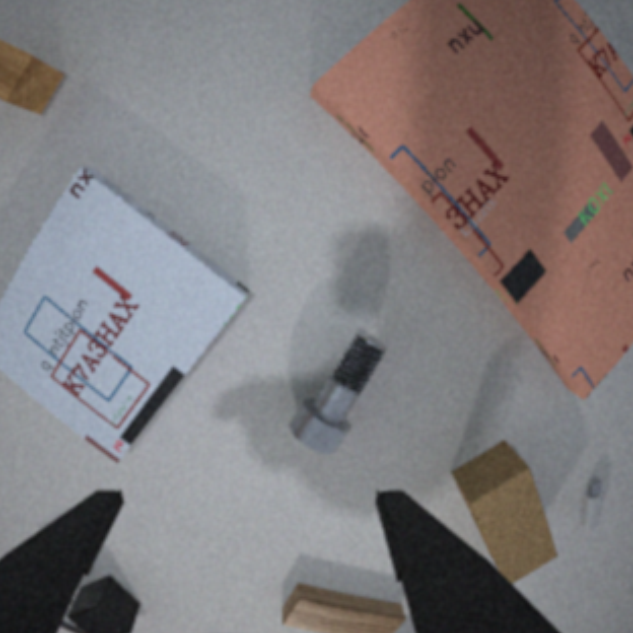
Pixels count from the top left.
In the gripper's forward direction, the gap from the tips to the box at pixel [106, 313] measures 129 millimetres.
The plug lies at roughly 276 millimetres from the camera.
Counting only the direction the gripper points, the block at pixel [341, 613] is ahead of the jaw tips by 129 millimetres.
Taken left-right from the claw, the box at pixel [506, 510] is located 144 millimetres right.
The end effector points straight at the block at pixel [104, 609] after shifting 117 millimetres left and 192 millimetres down.
